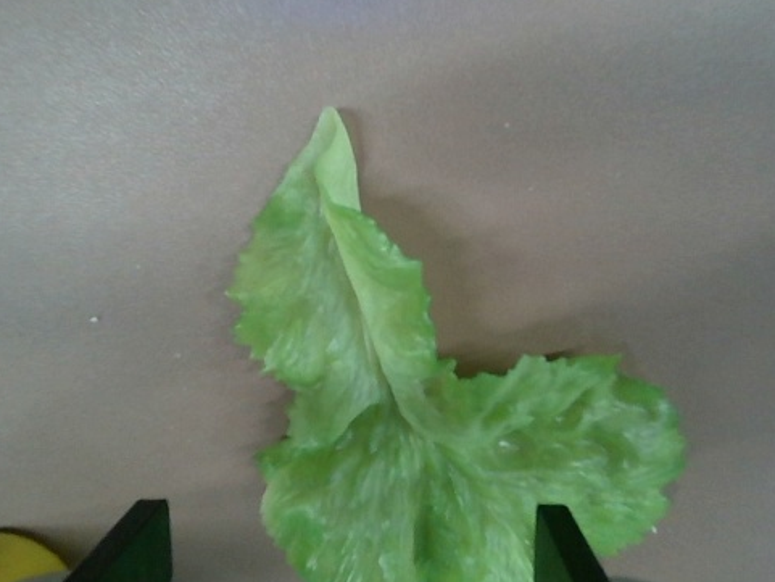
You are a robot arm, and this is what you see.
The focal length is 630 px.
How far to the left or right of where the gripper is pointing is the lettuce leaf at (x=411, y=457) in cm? right: 1.5
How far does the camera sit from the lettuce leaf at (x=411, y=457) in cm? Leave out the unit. 18.2
